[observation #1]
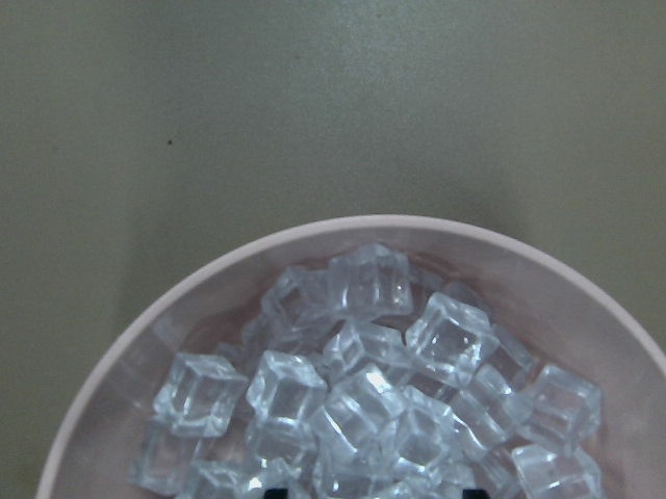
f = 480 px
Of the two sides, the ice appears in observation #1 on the left.
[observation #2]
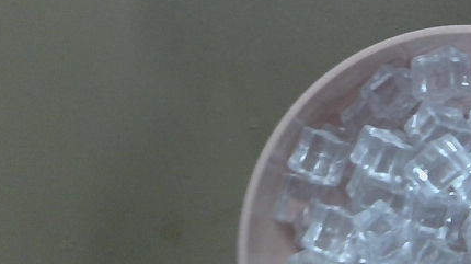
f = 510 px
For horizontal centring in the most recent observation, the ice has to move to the left.
